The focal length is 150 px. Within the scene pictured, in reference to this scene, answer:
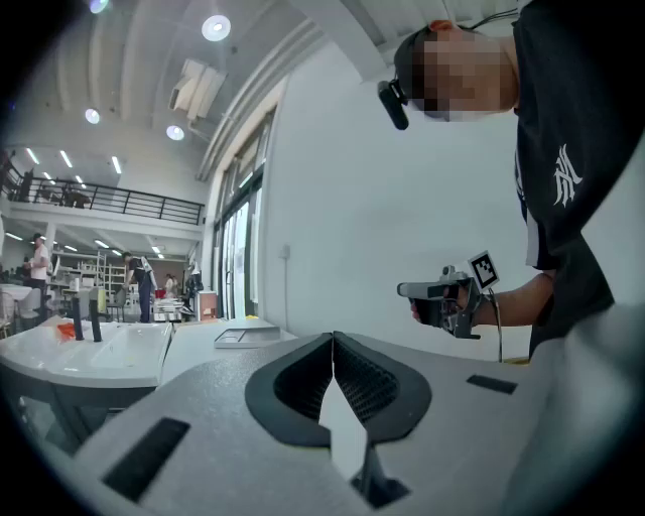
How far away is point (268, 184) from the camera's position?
52.29 inches

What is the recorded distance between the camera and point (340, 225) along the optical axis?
75.0cm

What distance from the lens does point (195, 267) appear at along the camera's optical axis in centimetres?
315.8

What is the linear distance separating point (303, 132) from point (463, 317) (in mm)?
1509

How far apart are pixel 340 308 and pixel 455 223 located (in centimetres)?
59.1

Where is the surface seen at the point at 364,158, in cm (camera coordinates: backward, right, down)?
(-68.0, 19.2, -50.2)

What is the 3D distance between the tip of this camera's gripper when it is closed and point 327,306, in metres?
0.684

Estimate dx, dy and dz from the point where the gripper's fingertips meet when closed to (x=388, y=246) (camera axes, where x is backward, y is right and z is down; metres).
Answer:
(-0.470, 0.239, -0.099)

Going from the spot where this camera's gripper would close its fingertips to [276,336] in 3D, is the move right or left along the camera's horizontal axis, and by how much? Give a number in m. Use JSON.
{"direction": "left", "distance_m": 0.250}

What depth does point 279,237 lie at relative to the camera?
3.641ft

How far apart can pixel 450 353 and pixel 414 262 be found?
13.33 inches

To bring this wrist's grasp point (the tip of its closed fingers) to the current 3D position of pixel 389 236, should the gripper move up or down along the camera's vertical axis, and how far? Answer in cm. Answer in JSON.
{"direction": "up", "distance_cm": 14.0}

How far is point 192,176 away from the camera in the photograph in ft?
12.263

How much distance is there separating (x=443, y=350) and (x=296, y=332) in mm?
795

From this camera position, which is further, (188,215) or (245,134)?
(188,215)

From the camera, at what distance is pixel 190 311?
2.772 meters

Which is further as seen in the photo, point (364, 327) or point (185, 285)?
point (185, 285)

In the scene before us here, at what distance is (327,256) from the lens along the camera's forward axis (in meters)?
0.791

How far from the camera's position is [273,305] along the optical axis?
110.0 cm

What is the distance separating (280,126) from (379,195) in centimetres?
163.9

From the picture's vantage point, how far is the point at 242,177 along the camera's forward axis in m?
2.919

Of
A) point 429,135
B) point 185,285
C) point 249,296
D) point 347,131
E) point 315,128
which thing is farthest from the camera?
point 185,285

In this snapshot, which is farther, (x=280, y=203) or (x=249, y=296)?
(x=249, y=296)

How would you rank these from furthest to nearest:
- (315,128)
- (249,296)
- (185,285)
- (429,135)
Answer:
(185,285)
(249,296)
(315,128)
(429,135)

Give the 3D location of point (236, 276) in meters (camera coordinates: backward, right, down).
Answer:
(-2.372, -1.528, 0.318)

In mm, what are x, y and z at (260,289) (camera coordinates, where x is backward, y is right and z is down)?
(-1192, -543, 263)

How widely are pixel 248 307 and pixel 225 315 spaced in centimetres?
134.4
